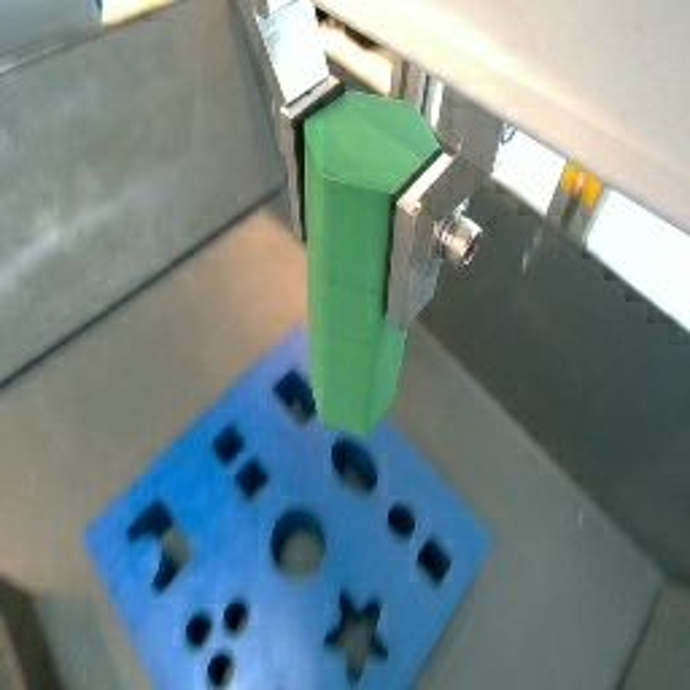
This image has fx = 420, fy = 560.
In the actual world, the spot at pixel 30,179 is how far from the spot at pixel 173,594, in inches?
roughly 14.0 in
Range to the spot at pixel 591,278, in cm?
Roughly 34.5 cm.
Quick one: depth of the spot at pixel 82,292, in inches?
Maybe 18.6 in.
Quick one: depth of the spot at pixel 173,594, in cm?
Maybe 30.8 cm.
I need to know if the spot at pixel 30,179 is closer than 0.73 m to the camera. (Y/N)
Y
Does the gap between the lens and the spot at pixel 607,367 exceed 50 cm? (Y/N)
N
